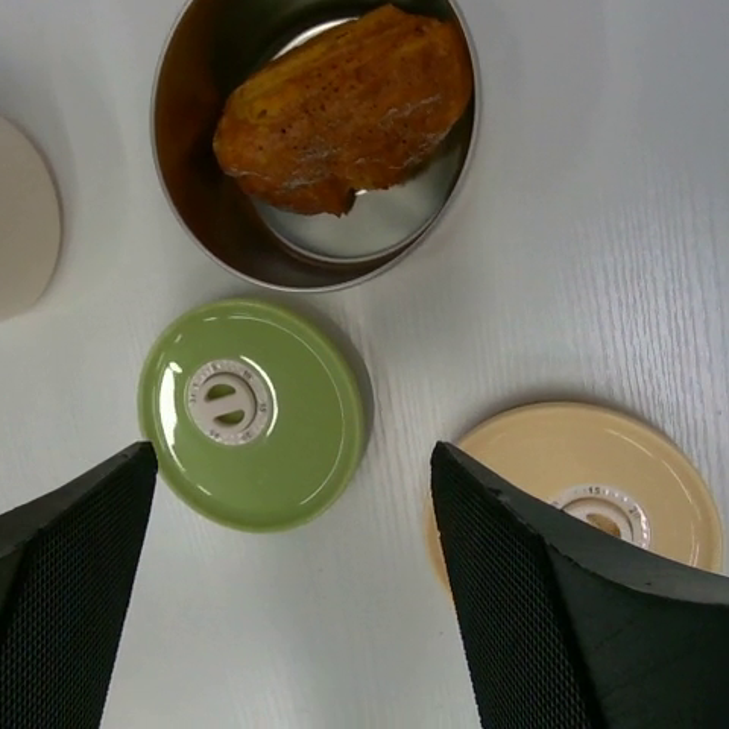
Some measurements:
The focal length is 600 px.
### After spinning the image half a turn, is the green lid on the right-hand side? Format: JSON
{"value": "yes"}

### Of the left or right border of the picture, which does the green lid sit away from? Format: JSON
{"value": "right"}

